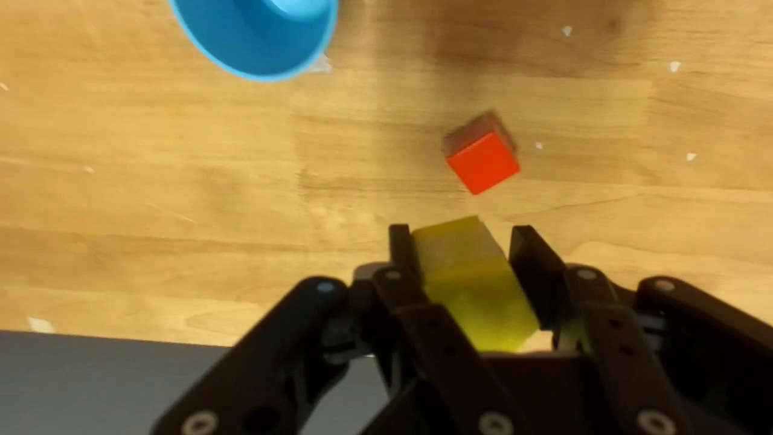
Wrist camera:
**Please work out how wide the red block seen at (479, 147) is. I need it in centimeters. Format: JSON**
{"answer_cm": 4.8}

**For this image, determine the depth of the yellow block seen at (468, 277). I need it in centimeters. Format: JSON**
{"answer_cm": 13.9}

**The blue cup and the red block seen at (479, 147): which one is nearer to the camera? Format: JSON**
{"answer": "blue cup"}

